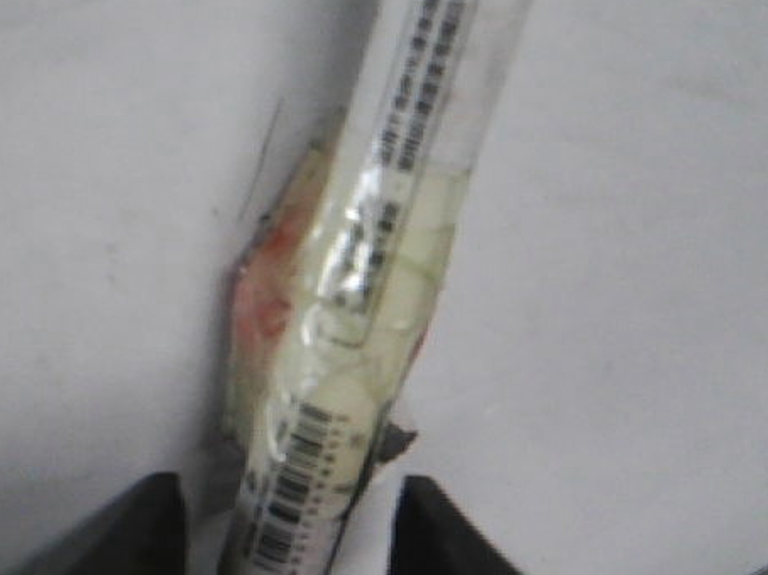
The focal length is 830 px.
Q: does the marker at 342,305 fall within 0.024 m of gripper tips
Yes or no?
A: no
